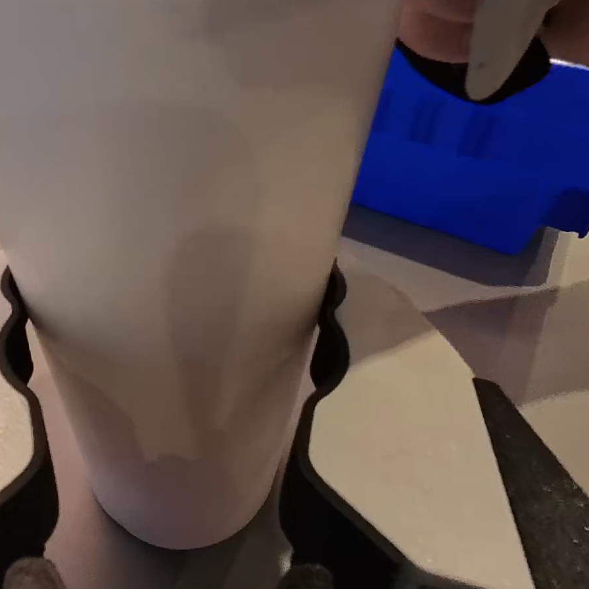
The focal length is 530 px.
1. closest to cam between the spot at pixel 94,392 and the spot at pixel 422,452?
The spot at pixel 422,452
2. How far from the camera would you say the spot at pixel 87,224 is?
68 millimeters
3. camera to the spot at pixel 178,491 longer than camera to the spot at pixel 211,553? Return a boolean.
False
4. Where along the depth axis is the spot at pixel 417,165, counting from the camera?
280 millimeters
5. What's the 3D distance the spot at pixel 87,224 to the spot at pixel 211,553?
152 millimeters
6. Find the real distance, not the image one, between the spot at pixel 422,452 and the spot at pixel 417,165.
219 millimeters
